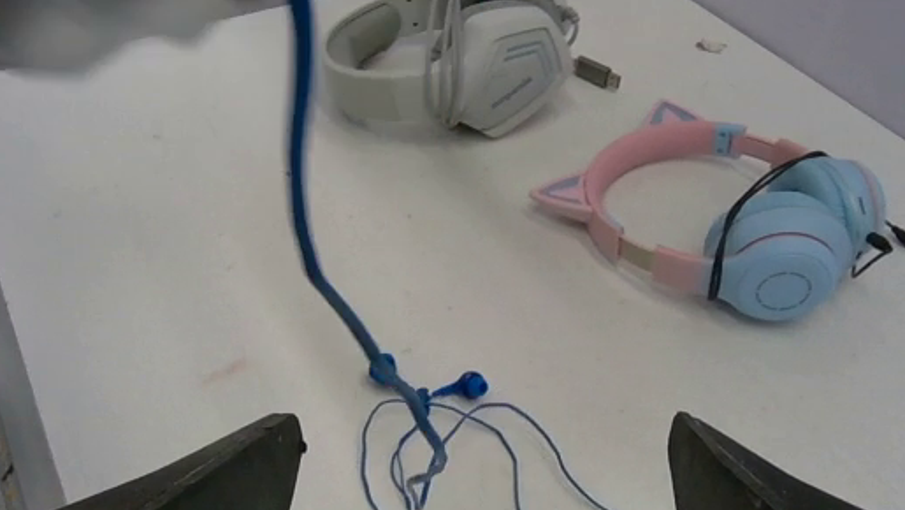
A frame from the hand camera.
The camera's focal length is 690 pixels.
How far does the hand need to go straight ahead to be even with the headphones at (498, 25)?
approximately 431 millimetres
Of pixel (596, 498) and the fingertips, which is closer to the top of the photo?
the fingertips
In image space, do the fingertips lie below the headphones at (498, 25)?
yes
